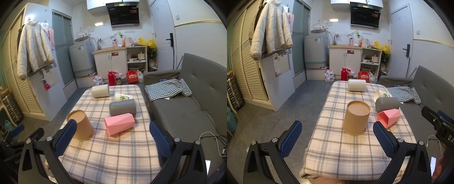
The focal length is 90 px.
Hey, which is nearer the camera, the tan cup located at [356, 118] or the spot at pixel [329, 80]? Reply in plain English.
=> the tan cup located at [356, 118]
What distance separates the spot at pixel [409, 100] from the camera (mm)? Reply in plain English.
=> The spot at pixel [409, 100] sits about 760 mm away.
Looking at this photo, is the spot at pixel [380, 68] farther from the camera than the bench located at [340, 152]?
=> yes
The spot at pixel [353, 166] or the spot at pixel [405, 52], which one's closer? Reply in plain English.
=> The spot at pixel [353, 166] is the nearer one.
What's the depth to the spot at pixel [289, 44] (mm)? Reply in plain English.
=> The depth is 766 mm.
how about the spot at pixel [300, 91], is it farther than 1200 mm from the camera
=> yes
